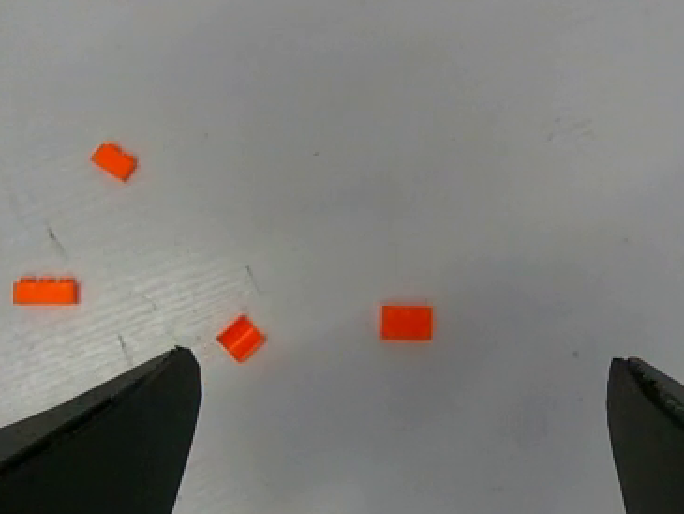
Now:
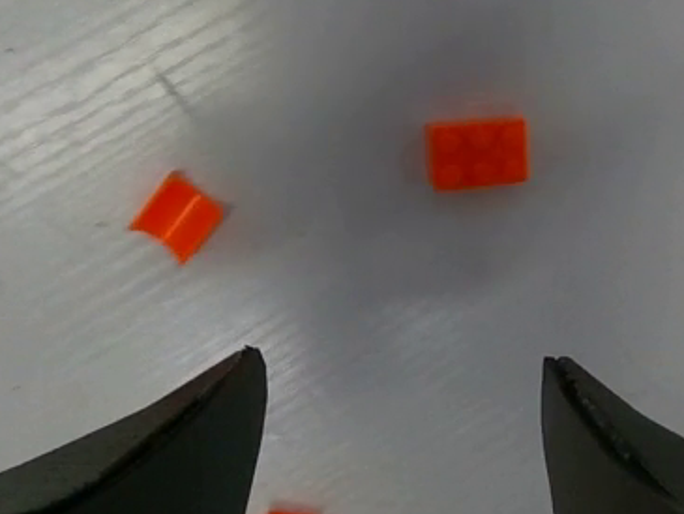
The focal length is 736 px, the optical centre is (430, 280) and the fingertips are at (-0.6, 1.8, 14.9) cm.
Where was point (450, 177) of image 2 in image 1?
[390, 331]
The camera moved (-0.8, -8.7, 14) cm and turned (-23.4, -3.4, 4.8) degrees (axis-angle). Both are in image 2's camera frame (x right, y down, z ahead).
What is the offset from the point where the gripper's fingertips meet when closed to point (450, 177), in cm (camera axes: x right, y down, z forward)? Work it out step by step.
In image 1: (390, 331)
Lens distortion: small
With the camera's turn undone = (390, 331) rotated by (23.4, 3.4, -4.8) degrees = (425, 22)
Disparity in y = 22 − 177 = -155 px
Pixels from centre = 22 − 280 = -258 px
Depth = (focal length × move down − pixels from centre × move ahead) / disparity = (736 × (-8.7) − (-258) × 14) / (-155) = (-6403.2 − (-3612)) / (-155) = -2791.2 / (-155) = 18.0 cm
Right of the camera = (x − centre x) × depth / focal length = (450 − 430) × 18.0 / 736 = 0.5 cm
Down from the camera = (y − centre y) × depth / focal length = (177 − 280) × 18.0 / 736 = -2.5 cm
Offset = (right, down, depth) − fingertips = (0.5, -2.5, 18.0) − (-0.6, 1.8, 14.9) = (1.1, -4.3, 3.1) cm
Would closing now pinch that exact spot? no
